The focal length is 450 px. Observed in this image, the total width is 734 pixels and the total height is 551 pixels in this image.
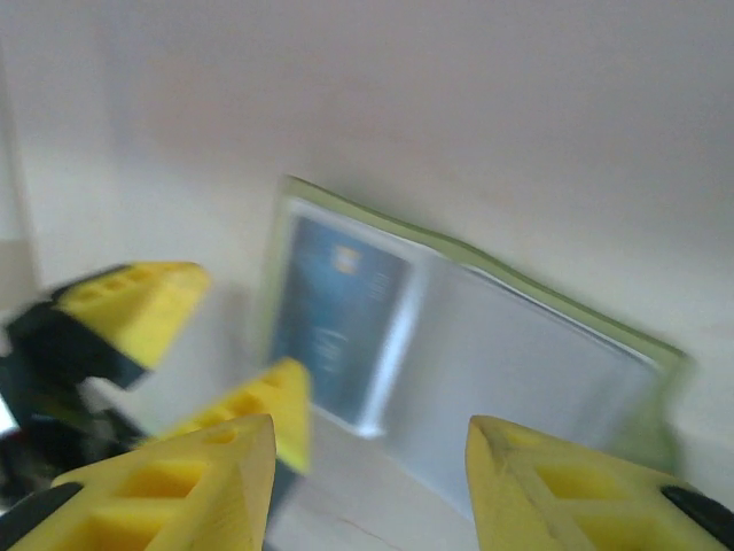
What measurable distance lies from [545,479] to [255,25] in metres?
0.23

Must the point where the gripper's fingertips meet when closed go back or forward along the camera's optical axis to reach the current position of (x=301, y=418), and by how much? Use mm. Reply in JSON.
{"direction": "forward", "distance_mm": 76}

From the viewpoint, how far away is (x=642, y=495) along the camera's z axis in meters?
0.06

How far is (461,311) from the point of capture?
170 millimetres

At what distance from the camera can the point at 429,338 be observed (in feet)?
0.59

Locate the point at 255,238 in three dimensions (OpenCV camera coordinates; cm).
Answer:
(-6.1, -2.1, 25.1)

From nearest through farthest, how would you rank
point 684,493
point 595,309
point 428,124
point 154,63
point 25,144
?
point 684,493 < point 595,309 < point 428,124 < point 154,63 < point 25,144

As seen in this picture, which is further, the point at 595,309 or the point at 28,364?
the point at 28,364

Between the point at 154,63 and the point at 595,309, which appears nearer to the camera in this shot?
the point at 595,309

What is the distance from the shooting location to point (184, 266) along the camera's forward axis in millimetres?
229

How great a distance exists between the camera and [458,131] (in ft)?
0.53

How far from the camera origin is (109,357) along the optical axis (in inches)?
8.73

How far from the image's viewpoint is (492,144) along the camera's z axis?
15.4 centimetres

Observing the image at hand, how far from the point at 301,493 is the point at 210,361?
0.11 m

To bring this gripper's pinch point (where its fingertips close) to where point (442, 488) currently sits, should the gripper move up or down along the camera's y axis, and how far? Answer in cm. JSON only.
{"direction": "down", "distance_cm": 6.0}

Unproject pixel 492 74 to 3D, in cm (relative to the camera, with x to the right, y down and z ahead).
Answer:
(4.3, -6.7, 15.0)

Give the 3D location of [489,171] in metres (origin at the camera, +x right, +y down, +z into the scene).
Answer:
(0.043, -0.036, 0.157)

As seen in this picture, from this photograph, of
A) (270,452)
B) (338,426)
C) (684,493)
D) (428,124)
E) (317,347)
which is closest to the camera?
(684,493)

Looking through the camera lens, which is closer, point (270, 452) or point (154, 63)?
point (270, 452)

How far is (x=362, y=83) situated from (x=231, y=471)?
160 mm

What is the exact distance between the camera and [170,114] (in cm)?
28.3

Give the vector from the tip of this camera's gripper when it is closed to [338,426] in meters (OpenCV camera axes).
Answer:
(-0.015, 0.046, 0.144)

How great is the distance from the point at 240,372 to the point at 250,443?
0.733 feet

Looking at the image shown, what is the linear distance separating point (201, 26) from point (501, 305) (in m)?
0.22

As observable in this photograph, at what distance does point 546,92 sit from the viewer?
5.52 inches

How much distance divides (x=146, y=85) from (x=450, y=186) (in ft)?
0.77

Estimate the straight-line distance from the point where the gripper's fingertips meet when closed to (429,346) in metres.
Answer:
0.09
